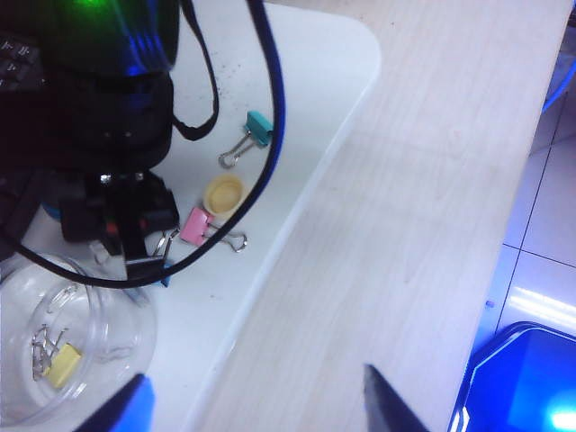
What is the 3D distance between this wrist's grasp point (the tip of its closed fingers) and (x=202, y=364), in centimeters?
20.1

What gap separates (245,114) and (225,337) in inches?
7.00

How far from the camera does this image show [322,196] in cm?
36.4

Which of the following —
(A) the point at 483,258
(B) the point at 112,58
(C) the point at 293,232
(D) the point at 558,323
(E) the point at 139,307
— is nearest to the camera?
(B) the point at 112,58

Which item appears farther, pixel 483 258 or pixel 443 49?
pixel 443 49

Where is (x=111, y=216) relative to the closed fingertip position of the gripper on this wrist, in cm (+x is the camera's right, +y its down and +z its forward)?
(-8.7, -3.8, 11.9)

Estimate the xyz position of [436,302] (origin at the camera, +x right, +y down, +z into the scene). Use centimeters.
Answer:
(10.9, 6.6, 31.7)

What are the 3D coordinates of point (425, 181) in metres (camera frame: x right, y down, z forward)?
(0.111, -0.031, 0.352)

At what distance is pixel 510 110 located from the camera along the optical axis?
35.8cm

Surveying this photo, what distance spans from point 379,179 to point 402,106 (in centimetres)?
7.6

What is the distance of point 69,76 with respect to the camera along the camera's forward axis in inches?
6.87

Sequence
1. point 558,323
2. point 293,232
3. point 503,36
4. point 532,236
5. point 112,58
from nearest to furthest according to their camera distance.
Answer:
point 112,58 → point 293,232 → point 503,36 → point 558,323 → point 532,236

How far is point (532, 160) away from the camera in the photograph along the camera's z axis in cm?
111.3

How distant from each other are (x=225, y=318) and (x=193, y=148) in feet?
0.47

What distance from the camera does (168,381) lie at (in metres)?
0.28

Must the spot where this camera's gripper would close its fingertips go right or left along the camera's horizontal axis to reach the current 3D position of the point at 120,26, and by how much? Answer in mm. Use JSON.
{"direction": "left", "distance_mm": 58}

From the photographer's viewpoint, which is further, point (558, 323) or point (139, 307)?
point (558, 323)

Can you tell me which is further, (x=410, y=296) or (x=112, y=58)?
(x=410, y=296)

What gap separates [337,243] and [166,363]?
0.16 m

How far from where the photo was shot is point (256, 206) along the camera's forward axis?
310mm

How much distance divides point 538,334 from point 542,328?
0.03 metres

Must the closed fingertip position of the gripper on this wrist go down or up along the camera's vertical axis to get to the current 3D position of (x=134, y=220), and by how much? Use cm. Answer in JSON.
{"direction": "up", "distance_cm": 3.6}

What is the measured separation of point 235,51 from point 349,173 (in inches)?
5.85

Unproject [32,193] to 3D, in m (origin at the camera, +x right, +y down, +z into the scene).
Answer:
(-0.215, -0.019, 0.336)

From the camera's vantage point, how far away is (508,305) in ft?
3.30

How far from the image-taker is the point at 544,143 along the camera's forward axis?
1.12 metres

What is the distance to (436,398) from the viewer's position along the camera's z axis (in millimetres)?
296
